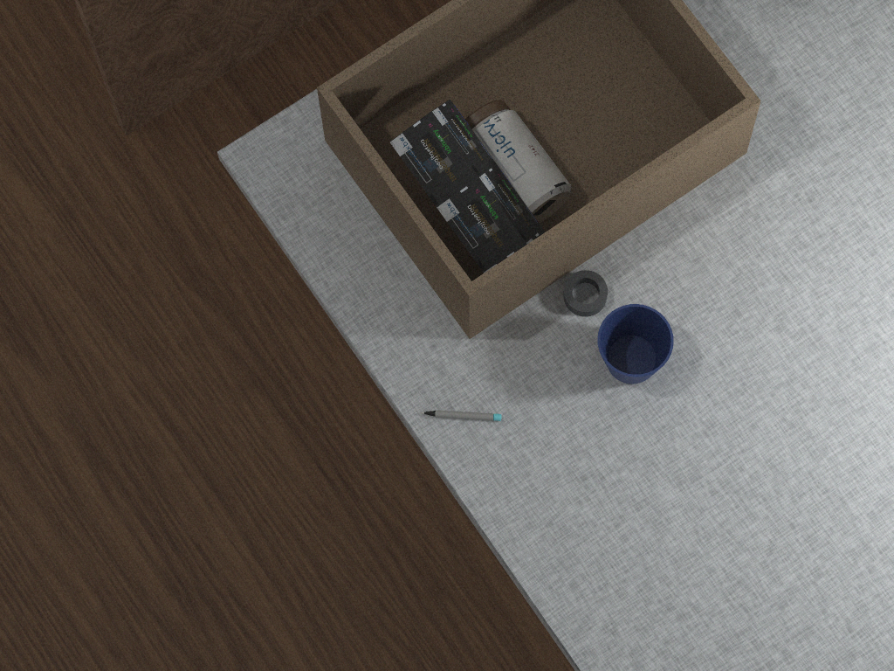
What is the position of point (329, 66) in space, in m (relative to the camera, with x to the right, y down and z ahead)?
(-0.173, -0.397, 3.992)

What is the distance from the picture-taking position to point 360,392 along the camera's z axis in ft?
12.635

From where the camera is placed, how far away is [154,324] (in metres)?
3.883

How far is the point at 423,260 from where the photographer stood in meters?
3.098

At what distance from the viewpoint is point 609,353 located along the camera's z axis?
3.128 m

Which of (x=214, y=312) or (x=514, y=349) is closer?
(x=514, y=349)

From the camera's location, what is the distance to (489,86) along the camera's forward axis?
3.224 meters

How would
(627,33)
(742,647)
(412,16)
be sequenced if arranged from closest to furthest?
(742,647), (627,33), (412,16)

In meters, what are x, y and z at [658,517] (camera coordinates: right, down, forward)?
(0.241, 0.207, 3.077)

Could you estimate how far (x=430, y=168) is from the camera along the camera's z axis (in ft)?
10.013

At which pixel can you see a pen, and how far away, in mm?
(464,415), 3105 mm

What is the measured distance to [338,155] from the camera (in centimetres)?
319.1

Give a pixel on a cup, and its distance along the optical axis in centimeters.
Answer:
(635, 342), 313.1 centimeters

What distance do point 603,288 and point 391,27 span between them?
998 millimetres

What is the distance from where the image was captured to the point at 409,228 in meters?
3.058

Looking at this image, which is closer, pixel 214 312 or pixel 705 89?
pixel 705 89

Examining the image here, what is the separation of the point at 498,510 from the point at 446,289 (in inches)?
10.18

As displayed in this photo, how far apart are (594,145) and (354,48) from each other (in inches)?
34.64

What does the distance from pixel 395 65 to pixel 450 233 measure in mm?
211
